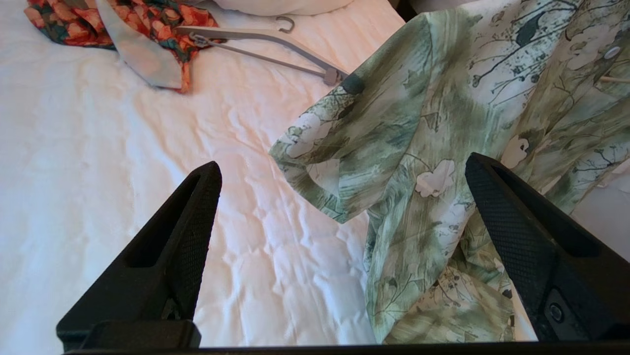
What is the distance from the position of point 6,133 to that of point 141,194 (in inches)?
9.78

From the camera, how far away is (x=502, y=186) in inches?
3.92

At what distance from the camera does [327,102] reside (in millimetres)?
245

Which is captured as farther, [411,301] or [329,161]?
[411,301]

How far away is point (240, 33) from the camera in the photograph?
0.79 m

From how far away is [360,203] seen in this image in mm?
343

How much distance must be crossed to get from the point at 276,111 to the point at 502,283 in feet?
1.73

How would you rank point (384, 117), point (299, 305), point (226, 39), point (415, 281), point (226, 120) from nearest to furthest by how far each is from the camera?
point (384, 117) → point (415, 281) → point (299, 305) → point (226, 120) → point (226, 39)

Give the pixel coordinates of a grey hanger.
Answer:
(265, 36)

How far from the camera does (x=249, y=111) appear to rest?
66.8 centimetres

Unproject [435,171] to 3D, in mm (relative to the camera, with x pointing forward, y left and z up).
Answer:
(316, -120, 9)

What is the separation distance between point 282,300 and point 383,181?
24.7 centimetres

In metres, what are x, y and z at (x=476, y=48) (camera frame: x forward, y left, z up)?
(0.243, -0.124, 0.102)

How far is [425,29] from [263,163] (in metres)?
0.42

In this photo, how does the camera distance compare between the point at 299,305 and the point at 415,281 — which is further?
the point at 299,305

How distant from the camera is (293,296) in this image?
1.530 feet

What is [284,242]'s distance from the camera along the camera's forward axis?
51.6cm

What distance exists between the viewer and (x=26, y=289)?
0.40 m
